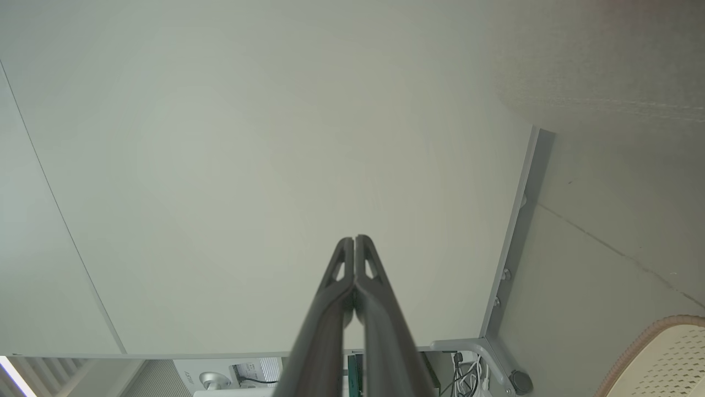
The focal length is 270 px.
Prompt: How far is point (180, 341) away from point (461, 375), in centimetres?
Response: Approximately 110.5 cm.

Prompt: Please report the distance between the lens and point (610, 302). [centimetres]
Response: Approximately 52.4 cm.

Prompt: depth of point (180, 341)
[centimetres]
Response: Approximately 82.8 cm.

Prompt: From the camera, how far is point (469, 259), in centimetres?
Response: Approximately 77.5 cm.

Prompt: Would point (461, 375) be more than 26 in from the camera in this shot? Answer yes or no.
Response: Yes.

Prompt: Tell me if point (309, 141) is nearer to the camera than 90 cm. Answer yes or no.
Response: Yes.

